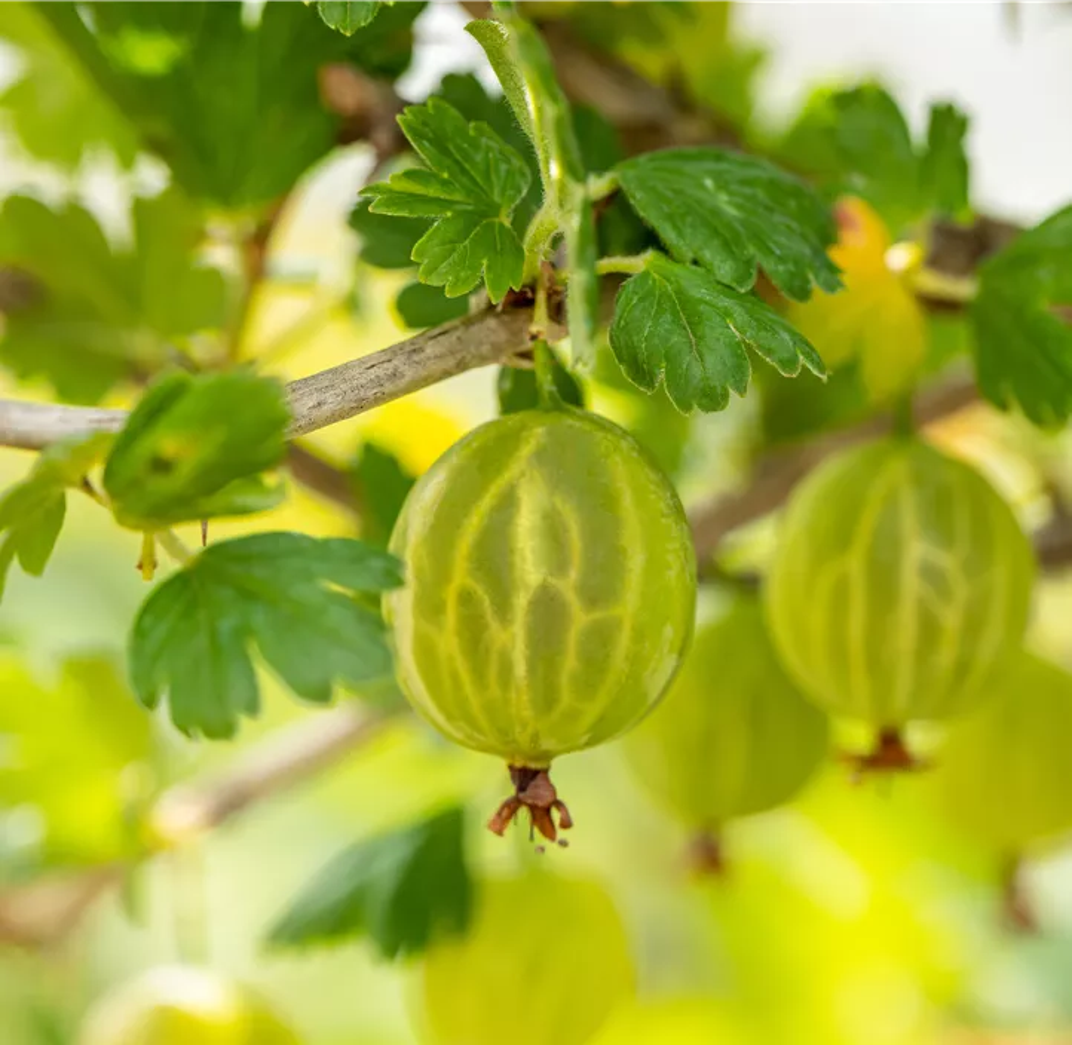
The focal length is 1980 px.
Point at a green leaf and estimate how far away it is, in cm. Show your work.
Pixel: (263, 616)
Endpoints: (132, 673), (400, 578)
Apparent size = sqrt((400 - 132)^2 + (673 - 578)^2) = 284 px
Real size: about 1.9 cm
Distance from the camera = focal length * real size / apparent size = 1980 * 1.9 / 284 = 13.2 cm
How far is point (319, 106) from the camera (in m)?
0.182
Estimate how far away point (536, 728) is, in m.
0.130
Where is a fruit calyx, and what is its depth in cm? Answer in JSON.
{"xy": [533, 802], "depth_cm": 13.4}
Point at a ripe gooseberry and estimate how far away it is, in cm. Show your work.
Pixel: (539, 595)
Endpoints: (501, 833), (563, 408)
Apparent size = sqrt((563 - 501)^2 + (833 - 408)^2) = 429 px
Real size: about 2.8 cm
Distance from the camera = focal length * real size / apparent size = 1980 * 2.8 / 429 = 12.9 cm
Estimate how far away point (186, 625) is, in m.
0.131
